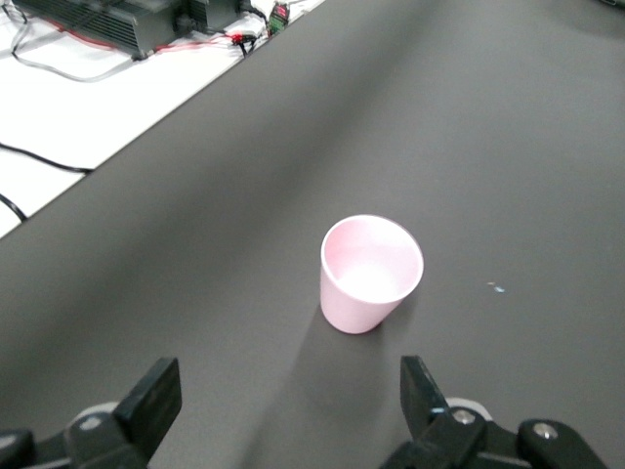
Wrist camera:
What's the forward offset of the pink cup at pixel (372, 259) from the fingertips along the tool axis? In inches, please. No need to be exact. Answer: 7
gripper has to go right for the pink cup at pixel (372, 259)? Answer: yep
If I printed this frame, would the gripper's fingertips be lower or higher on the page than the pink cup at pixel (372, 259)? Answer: lower
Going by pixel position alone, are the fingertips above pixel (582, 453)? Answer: yep
